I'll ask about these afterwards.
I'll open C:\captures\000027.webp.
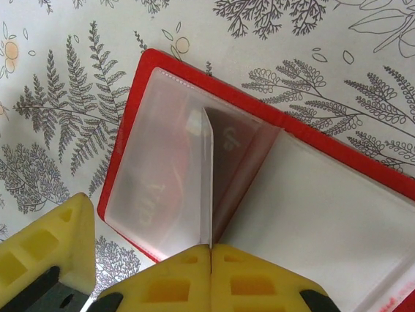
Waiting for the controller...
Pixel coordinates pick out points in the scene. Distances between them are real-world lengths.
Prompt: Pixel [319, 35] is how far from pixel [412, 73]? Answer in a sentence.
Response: The vector from pixel [412, 73] to pixel [319, 35] has a length of 3.5 cm.

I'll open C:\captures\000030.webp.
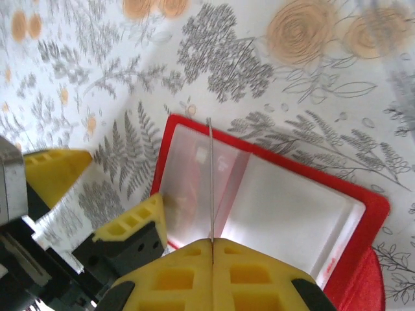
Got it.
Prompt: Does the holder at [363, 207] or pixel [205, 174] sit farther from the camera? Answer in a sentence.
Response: Depth comparison of the holder at [363, 207] and pixel [205, 174]: the farther is pixel [205, 174].

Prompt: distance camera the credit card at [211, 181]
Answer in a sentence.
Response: The estimated depth of the credit card at [211, 181] from the camera is 18.3 cm.

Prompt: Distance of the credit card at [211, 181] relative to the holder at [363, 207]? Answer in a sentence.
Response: The segment joining the holder at [363, 207] and the credit card at [211, 181] has a length of 9.5 cm.

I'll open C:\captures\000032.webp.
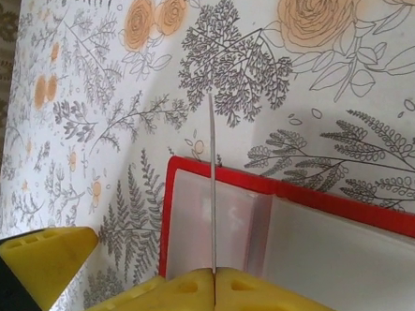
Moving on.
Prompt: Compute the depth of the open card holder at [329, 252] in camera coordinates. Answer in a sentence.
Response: In camera coordinates, the open card holder at [329, 252] has a depth of 13.3 cm.

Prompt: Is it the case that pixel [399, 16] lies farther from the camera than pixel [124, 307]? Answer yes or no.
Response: Yes.

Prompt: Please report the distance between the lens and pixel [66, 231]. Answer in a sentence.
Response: Along the camera's viewing axis, pixel [66, 231] is 26.0 cm out.

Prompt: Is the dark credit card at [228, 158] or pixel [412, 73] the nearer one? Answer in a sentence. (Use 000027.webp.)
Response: The dark credit card at [228, 158] and pixel [412, 73] differ in depth, and the closer of them is pixel [412, 73].

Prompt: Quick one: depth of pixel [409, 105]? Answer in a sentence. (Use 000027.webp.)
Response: The distance from the camera to pixel [409, 105] comes out to 10.3 cm.

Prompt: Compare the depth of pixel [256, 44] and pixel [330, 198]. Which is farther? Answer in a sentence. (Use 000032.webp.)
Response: For pixel [256, 44] versus pixel [330, 198], the deeper object is pixel [256, 44].

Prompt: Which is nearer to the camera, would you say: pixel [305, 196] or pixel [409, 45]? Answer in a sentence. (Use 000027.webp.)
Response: The nearer to the camera, of pixel [305, 196] and pixel [409, 45], is pixel [409, 45].

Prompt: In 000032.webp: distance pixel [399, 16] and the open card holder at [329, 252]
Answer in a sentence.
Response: In the real scene, pixel [399, 16] and the open card holder at [329, 252] are separated by 8.6 cm, point to point.

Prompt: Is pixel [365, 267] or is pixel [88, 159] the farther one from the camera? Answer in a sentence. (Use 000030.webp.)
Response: Of pixel [365, 267] and pixel [88, 159], the one with the larger depth is pixel [88, 159].

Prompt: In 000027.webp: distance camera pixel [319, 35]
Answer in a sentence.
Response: The camera is separated from pixel [319, 35] by 11.0 cm.

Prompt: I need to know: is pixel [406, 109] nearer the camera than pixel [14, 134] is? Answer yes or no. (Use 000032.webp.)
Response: Yes.

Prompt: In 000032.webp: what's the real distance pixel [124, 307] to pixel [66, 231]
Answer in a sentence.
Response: From pixel [124, 307] to pixel [66, 231] it is 20.7 cm.

